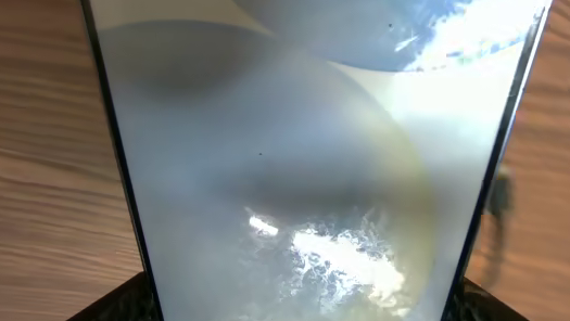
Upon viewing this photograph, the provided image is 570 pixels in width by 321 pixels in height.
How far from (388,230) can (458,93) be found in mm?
31

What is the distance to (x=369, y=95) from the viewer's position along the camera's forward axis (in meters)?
0.062

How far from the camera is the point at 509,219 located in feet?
0.677

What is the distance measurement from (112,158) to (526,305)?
298 millimetres

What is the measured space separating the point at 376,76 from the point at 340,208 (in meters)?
0.028

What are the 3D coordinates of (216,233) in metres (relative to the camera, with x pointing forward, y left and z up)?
(0.077, 0.015, -0.016)

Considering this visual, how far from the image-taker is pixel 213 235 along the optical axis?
0.078 metres

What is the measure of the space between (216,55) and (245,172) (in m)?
0.023

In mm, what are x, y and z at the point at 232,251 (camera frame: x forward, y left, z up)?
(79, 11, -20)

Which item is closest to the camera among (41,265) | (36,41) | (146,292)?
(146,292)

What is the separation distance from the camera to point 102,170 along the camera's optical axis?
16.5 centimetres

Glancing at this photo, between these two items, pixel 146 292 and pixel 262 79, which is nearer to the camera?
pixel 262 79

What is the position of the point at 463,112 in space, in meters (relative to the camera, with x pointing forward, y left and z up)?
(0.060, -0.031, 0.008)

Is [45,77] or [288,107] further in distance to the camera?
[45,77]

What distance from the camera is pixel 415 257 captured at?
0.076 metres

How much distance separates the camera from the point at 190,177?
7.3 cm

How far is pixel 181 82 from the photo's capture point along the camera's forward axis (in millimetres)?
66

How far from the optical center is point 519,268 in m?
0.231

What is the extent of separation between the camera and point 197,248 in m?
0.079

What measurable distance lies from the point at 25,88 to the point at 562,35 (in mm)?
230

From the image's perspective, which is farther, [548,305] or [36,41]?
[548,305]

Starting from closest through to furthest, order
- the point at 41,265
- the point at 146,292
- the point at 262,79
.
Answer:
the point at 262,79
the point at 146,292
the point at 41,265

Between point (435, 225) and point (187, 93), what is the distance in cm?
5.6
